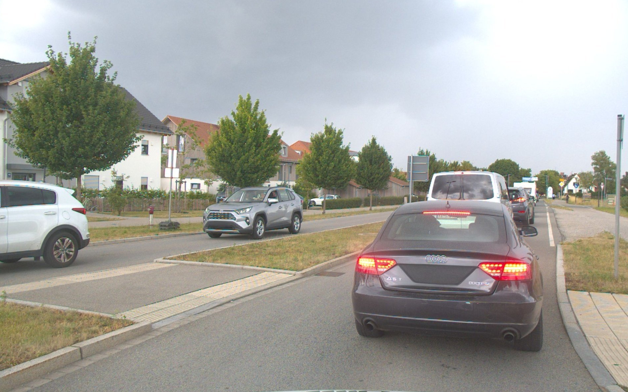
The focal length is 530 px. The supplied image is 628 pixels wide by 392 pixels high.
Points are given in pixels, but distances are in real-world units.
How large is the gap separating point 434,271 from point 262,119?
27378 mm

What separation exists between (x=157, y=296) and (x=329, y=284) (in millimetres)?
2842

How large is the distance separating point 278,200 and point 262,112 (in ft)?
48.1

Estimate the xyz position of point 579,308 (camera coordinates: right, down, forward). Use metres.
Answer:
(3.39, 1.37, 6.79)

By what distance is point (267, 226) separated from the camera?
57.7ft

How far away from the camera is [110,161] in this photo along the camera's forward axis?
20558 millimetres

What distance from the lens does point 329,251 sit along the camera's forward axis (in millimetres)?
12739

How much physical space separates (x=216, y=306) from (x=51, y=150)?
15.0 metres

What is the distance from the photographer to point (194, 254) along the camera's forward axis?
40.0 ft

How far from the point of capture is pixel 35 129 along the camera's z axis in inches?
768

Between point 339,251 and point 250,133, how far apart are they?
60.6 ft

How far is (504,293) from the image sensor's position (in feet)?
14.5

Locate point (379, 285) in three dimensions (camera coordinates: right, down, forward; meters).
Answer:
(0.59, 0.77, 4.78)

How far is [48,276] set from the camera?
9603 mm

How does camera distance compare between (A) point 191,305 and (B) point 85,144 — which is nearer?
(A) point 191,305

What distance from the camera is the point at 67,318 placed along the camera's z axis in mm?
6072

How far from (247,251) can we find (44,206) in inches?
178

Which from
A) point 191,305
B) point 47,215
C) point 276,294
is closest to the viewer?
point 191,305

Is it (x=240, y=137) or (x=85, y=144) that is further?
(x=240, y=137)

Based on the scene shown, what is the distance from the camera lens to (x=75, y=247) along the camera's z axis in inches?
427

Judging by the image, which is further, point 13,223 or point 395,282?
point 13,223

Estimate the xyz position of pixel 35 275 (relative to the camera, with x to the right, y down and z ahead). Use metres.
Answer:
(-5.05, 1.38, 9.77)

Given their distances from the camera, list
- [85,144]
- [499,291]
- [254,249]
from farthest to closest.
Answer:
[85,144]
[254,249]
[499,291]
